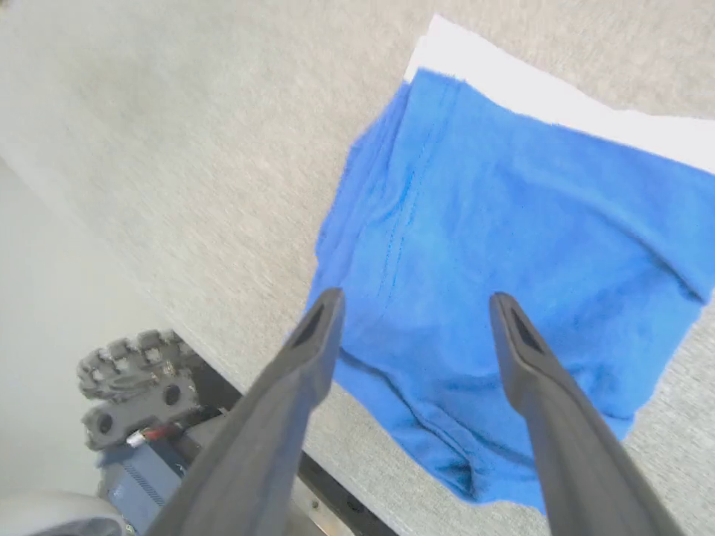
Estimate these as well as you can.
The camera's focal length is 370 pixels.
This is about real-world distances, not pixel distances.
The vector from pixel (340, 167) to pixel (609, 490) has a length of 19 centimeters.
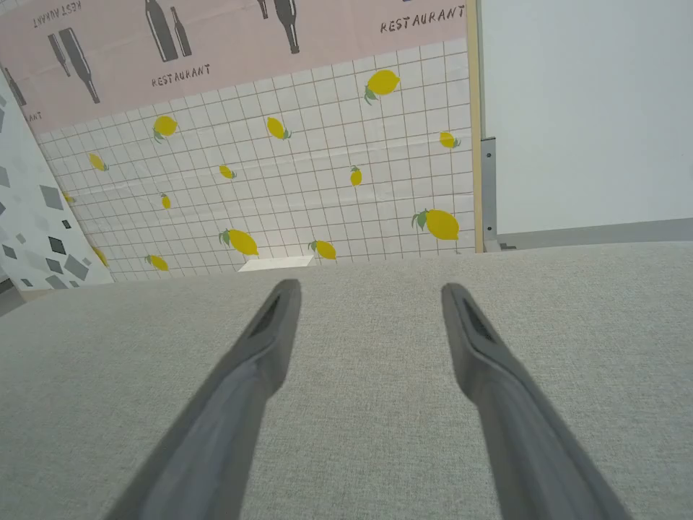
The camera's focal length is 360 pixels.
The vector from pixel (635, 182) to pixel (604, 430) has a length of 100 centimeters.
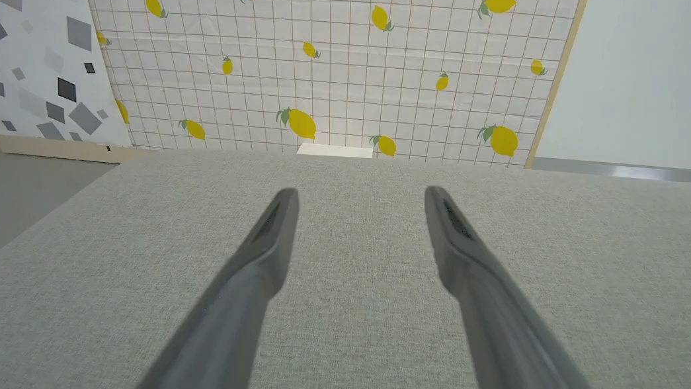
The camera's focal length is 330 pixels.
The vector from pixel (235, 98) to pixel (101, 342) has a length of 83 centimeters.
